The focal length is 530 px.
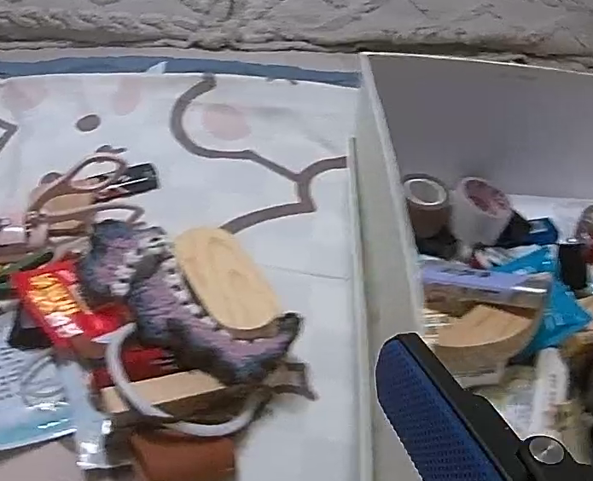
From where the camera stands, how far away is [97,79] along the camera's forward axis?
479 mm

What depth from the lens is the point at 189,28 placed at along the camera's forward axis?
656 millimetres

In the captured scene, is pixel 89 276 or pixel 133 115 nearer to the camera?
pixel 89 276

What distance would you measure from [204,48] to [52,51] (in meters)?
0.217

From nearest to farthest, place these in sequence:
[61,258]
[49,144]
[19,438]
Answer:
[19,438], [61,258], [49,144]

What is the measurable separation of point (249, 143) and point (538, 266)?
26.4 centimetres

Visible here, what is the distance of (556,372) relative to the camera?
269 millimetres

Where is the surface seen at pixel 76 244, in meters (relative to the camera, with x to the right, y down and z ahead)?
(-0.147, 0.004, 0.333)

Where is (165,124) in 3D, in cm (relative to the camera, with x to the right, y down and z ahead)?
(-11.7, -10.6, 45.8)

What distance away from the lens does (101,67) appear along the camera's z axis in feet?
1.750

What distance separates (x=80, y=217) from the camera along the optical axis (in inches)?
13.59

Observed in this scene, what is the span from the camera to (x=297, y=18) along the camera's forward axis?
0.672 meters

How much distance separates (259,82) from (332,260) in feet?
0.663

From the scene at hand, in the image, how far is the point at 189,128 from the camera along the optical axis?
457 mm

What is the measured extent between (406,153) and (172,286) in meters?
0.216

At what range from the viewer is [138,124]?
45.5 cm

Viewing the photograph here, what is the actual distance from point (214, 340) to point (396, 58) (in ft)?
0.763

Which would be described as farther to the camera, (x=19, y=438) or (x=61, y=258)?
(x=61, y=258)

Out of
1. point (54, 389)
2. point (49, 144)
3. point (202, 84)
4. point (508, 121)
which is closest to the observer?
point (54, 389)

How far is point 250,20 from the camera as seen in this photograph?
0.679 metres

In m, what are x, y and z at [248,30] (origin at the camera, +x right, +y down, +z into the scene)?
(-0.056, -0.282, 0.671)
